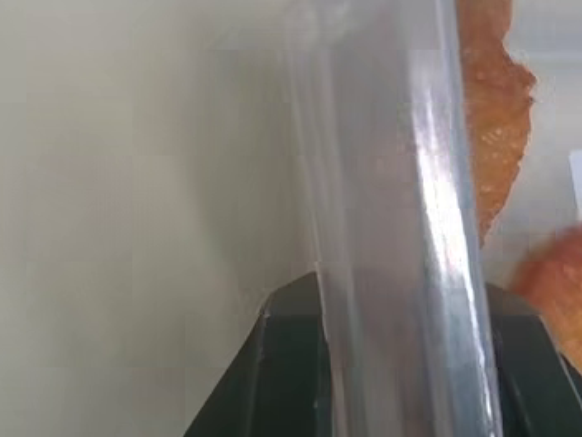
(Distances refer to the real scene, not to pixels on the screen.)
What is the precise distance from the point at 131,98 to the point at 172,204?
0.023 meters

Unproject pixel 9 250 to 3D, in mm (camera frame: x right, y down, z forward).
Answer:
(-48, 6, 115)

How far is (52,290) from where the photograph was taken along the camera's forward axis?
11.4cm

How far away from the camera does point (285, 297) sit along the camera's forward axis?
0.082 meters

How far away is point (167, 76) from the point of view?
0.131m

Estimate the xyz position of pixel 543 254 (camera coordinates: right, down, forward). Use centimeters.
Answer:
(5.0, 0.7, 12.6)

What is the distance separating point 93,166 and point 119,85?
18mm

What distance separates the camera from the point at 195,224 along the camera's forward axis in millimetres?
121

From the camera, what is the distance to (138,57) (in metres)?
0.131

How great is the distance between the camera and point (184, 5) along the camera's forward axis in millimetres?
137

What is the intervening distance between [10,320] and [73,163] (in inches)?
1.17

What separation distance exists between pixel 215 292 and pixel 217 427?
0.171 ft

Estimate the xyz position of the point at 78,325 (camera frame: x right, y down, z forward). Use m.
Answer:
(-0.035, 0.018, 0.112)

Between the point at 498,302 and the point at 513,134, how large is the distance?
1.71 inches

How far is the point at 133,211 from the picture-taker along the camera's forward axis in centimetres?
12.0

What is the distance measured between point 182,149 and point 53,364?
4.5 centimetres

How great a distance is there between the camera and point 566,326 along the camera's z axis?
0.373 feet

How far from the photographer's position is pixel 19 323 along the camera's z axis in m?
0.111
